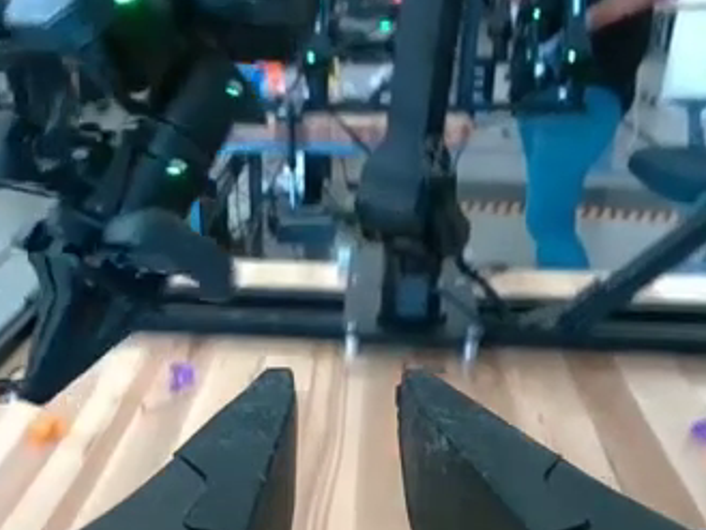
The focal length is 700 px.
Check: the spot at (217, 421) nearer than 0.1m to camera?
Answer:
Yes
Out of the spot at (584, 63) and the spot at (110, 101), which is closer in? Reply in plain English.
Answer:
The spot at (110, 101).
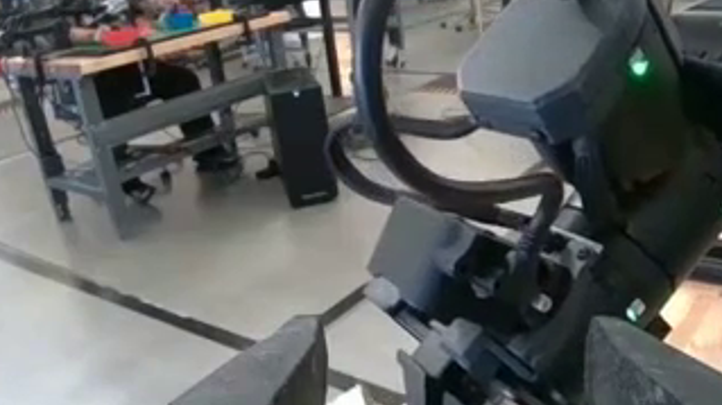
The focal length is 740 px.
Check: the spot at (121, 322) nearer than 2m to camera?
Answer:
No
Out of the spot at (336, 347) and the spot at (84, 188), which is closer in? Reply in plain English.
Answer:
The spot at (336, 347).
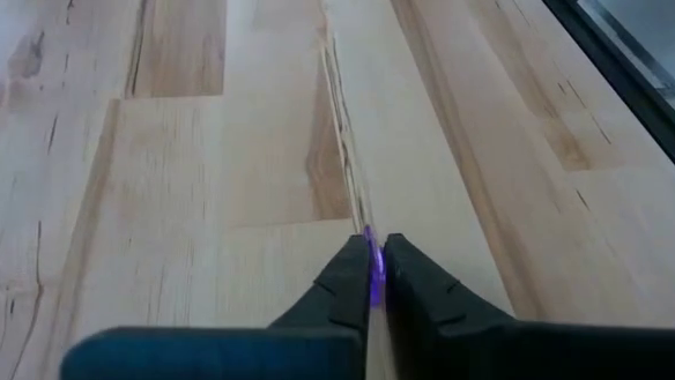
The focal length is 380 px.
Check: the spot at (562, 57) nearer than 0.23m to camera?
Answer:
Yes
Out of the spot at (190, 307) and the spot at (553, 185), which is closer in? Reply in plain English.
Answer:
The spot at (190, 307).
